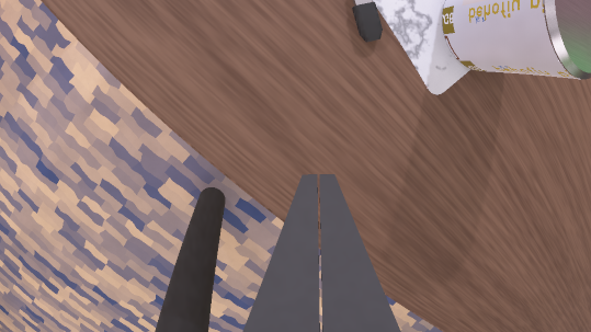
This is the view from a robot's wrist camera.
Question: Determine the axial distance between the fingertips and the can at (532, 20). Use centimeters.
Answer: 6.5cm

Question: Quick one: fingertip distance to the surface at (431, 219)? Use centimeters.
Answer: 18.6cm

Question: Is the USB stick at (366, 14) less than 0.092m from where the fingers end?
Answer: no

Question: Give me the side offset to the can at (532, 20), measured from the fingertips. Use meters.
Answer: right 0.113m

